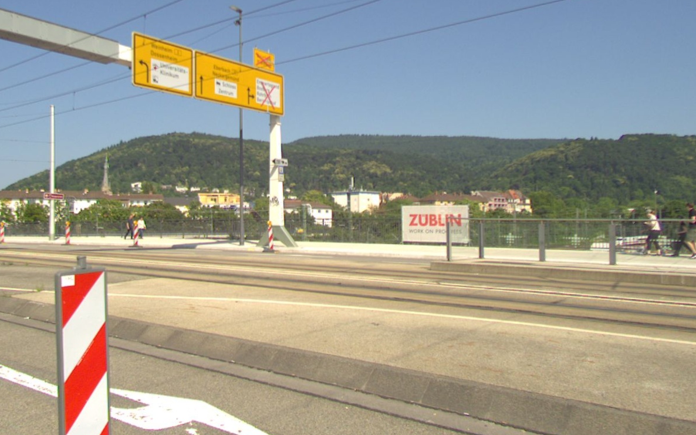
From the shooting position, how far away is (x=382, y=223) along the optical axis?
30.7 metres

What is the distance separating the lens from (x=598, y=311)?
820 cm

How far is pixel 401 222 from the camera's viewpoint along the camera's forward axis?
3010cm

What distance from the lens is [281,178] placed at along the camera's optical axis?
29.0 metres

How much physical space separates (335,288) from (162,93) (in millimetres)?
15478

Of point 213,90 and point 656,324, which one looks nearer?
point 656,324

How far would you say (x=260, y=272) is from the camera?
42.3 ft

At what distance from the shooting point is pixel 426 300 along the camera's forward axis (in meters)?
8.88

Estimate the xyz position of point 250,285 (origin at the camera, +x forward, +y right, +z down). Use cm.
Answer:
(1051, -177, 120)

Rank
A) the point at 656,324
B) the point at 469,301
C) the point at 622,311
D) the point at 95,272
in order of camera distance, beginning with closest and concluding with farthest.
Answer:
the point at 656,324, the point at 622,311, the point at 469,301, the point at 95,272

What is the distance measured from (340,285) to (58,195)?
120 ft

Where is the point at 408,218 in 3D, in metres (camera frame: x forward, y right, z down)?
(29.91, 2.94, 0.04)

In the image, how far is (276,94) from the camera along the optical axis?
28592 millimetres

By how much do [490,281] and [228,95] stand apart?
17.3m

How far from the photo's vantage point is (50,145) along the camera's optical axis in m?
40.3

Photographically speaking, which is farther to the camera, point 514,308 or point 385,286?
point 385,286

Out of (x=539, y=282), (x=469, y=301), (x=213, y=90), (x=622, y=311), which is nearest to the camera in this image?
(x=622, y=311)

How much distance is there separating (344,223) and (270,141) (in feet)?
20.7

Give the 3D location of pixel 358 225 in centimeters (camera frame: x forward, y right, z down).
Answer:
(3162, 49, 42)

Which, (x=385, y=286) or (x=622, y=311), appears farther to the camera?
(x=385, y=286)

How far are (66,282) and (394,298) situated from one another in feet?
20.8

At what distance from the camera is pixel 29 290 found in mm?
9435

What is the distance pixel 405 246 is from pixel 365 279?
1859 cm
